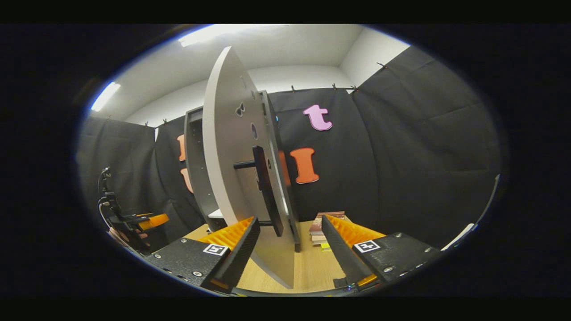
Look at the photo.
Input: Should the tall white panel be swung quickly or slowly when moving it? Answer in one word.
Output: Slowly
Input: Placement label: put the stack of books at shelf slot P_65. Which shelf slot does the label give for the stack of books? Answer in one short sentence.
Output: The label gives shelf slot P_65.
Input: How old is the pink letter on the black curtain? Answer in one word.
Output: Unknown
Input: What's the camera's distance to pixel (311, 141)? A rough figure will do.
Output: 1.16 m
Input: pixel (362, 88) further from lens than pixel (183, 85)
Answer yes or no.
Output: No
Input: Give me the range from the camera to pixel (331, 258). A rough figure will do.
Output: 0.59 m
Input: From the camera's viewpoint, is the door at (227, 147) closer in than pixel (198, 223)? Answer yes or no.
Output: Yes
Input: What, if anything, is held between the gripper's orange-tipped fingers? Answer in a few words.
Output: Apparently nothing
